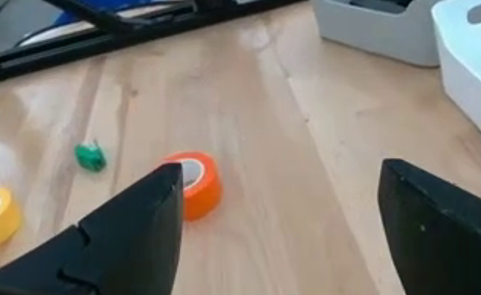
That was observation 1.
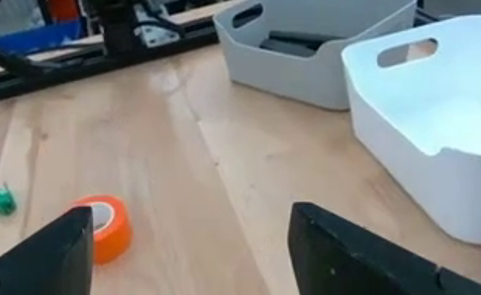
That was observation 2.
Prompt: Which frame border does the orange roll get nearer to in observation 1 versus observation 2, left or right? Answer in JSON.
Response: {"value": "right"}

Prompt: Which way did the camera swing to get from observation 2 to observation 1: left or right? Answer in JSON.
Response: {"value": "left"}

